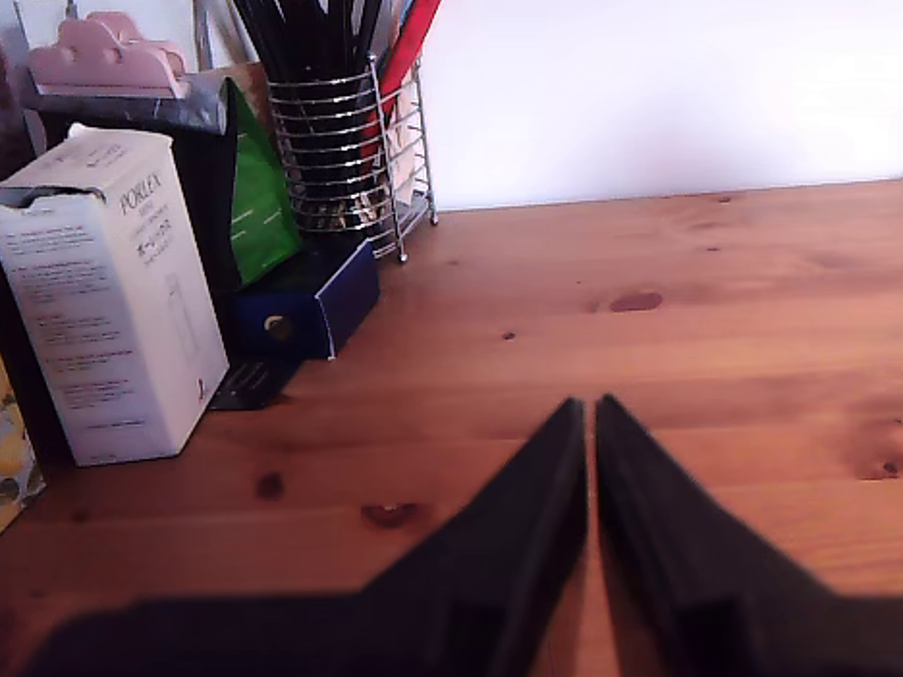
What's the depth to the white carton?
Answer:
I'd say 441 millimetres.
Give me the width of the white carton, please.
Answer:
Maybe 97 millimetres.
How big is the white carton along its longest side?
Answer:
About 178 millimetres, I think.
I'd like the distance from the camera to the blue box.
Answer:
Its depth is about 560 millimetres.
